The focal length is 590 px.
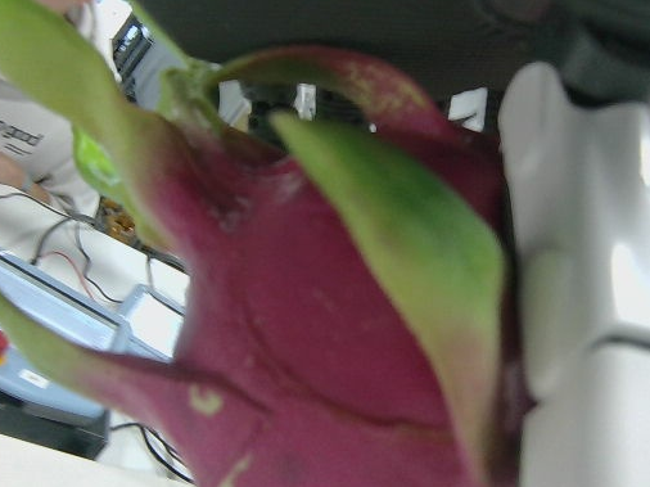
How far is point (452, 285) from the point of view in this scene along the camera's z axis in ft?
0.251

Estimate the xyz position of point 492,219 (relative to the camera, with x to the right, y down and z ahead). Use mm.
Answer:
(24, -3, 83)

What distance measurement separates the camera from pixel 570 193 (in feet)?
0.229

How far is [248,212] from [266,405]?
1.23 inches

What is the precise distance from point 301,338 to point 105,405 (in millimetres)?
44

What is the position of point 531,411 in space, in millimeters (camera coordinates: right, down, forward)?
(26, 21, 73)

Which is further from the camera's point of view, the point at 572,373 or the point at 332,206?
the point at 332,206

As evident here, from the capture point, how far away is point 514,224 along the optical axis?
0.260ft

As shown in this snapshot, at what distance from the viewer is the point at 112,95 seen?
0.324 feet

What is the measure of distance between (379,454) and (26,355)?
7.6cm

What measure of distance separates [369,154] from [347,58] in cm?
1.6

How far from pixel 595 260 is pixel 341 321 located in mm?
39

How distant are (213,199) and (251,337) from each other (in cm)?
2.4

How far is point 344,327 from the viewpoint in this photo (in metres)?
0.091

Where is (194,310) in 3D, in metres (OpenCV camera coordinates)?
(-0.022, 0.011, 0.103)

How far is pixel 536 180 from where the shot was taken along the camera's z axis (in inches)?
2.93

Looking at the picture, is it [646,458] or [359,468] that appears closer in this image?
[646,458]

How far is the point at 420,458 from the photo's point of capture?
86 millimetres

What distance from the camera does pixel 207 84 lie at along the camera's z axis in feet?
0.333

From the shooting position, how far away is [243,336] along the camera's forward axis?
97mm
